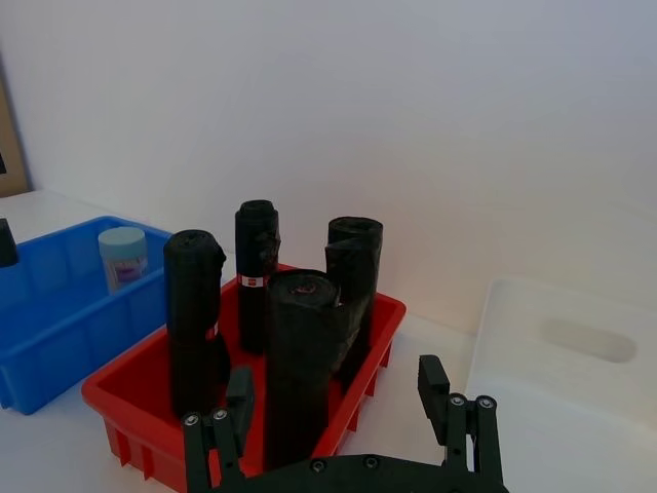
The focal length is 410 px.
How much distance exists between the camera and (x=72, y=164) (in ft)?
2.41

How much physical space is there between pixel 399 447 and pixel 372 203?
0.27 meters

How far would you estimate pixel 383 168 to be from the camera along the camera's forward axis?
473mm

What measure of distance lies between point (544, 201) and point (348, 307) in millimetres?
282

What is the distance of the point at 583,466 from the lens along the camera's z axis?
13.04 inches

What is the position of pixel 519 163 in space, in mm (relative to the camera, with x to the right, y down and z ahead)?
(194, -84, 405)

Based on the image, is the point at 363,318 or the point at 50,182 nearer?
the point at 363,318

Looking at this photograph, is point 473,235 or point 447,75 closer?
point 447,75

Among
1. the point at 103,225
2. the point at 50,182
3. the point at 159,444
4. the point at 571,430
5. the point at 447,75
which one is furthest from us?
the point at 50,182

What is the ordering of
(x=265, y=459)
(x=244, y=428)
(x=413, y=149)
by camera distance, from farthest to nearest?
(x=413, y=149)
(x=265, y=459)
(x=244, y=428)

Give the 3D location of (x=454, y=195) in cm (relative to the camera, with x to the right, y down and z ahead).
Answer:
(14.1, -5.7, 44.7)

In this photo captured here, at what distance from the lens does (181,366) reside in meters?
0.32

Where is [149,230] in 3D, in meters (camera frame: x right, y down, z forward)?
(-0.228, -0.021, 0.516)

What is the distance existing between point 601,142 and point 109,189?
728 millimetres

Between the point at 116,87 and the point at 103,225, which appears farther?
the point at 116,87

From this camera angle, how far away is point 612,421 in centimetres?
37.2

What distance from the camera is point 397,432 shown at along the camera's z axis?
0.35 m

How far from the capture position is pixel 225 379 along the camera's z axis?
1.175ft

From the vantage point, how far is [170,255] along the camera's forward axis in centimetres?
27.6

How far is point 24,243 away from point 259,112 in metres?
0.31

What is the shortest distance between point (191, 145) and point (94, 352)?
33.0cm

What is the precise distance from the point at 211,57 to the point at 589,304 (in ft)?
1.70

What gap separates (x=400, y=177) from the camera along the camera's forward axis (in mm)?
468
